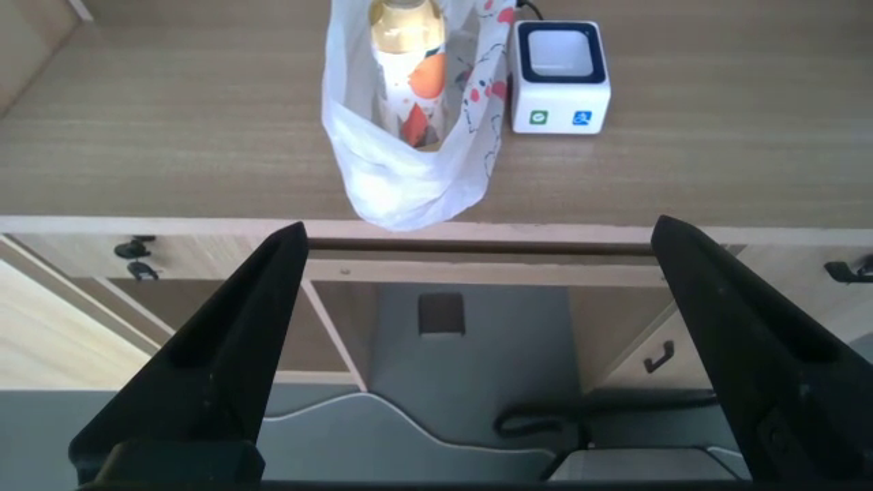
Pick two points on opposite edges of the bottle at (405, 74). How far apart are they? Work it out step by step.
Real size ≈ 5.7 cm
Edge pixels: (379, 76), (444, 73)
Apparent size = sqrt((444 - 379)^2 + (76 - 73)^2) = 65 px
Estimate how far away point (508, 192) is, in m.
0.443
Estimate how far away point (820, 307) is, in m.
0.597
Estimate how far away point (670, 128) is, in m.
0.498
